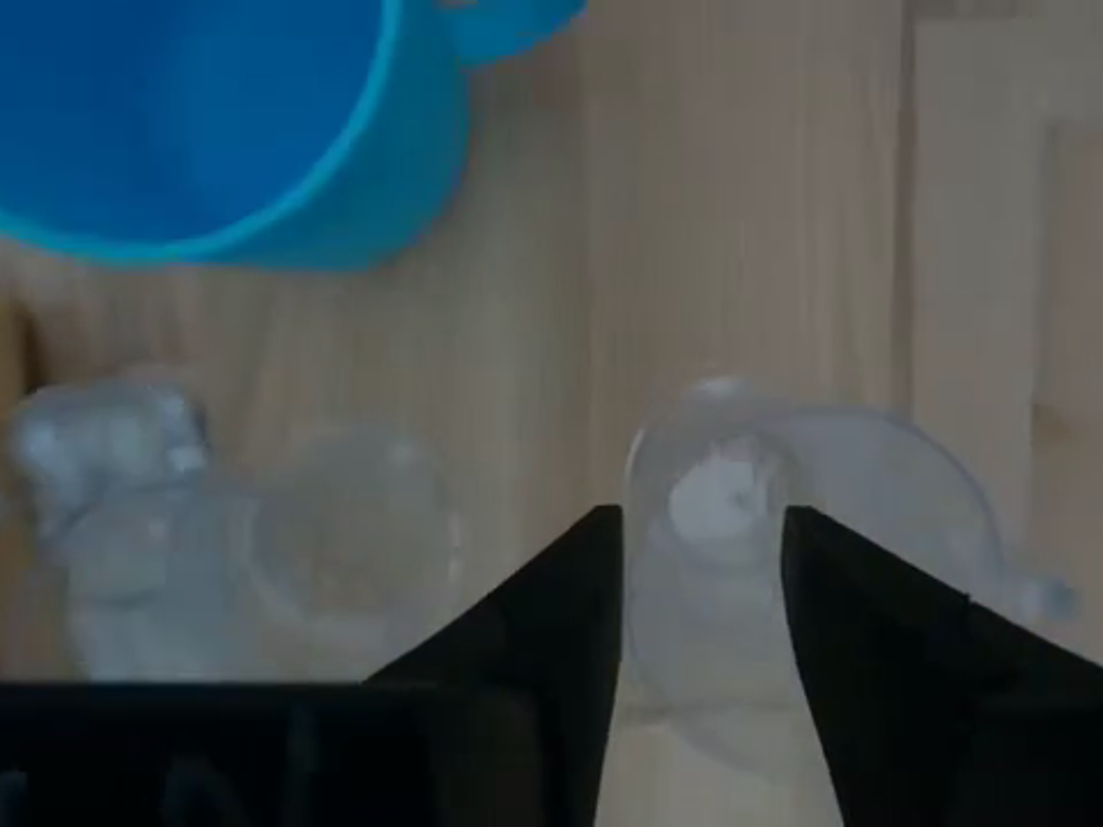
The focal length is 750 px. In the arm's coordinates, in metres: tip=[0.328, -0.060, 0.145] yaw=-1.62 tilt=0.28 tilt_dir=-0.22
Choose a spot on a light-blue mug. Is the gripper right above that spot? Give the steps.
Light-blue mug: pixel (150, 129)
Spot straight below the gripper: (657, 444)
Error right in the picture ≈ -0.123 m
Error up in the picture ≈ 0.083 m
Picture right, in the arm's axes = (cos(yaw), sin(yaw)) = (cos(-1.62), sin(-1.62)) = (-0.049, -0.999)
Picture up, in the arm's axes = (-sin(yaw), cos(yaw)) = (0.999, -0.049)
Move = error right × picture right + error up × picture up = -0.123 × (-0.049, -0.999) + 0.083 × (0.999, -0.049) = (0.089, 0.119) m
New position = tip + move = (0.328, -0.060) + (0.089, 0.119) = (0.417, 0.059) m
Length of the move = √(0.089² + 0.119²) = 0.149 m
Lined up (within 0.02 m)? 0.149 ≥ 0.02, so no
